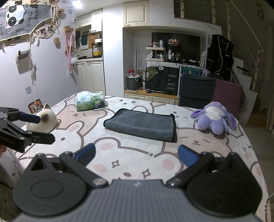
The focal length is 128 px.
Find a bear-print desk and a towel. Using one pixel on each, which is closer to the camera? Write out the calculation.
Bear-print desk: pixel (137, 153), depth ≈ 43.2 cm
Towel: pixel (141, 124), depth ≈ 57.3 cm
Comparison: 43.2 < 57.3
Closer: bear-print desk
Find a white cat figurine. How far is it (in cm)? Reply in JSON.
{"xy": [43, 122], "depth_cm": 47.3}
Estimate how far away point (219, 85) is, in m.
1.614
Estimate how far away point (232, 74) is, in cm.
162.8
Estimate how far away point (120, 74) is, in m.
2.376
